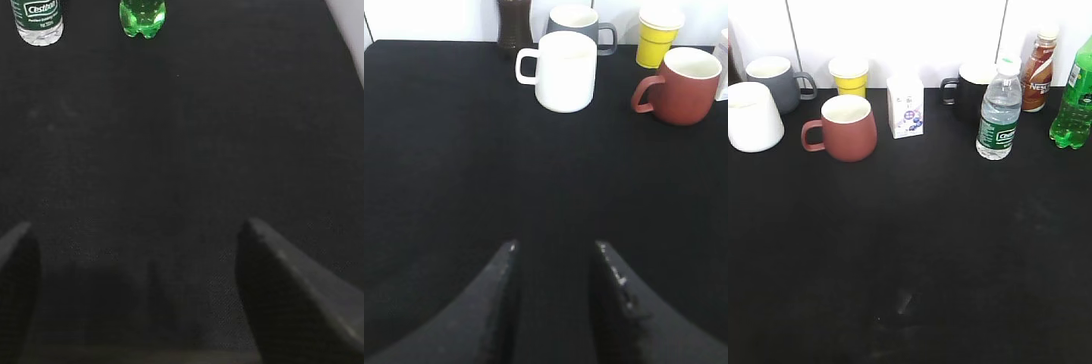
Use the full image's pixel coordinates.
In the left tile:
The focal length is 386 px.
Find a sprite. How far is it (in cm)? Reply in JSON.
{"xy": [142, 14], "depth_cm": 46.0}
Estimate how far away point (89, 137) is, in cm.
40.7
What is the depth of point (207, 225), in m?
0.361
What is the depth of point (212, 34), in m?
0.510
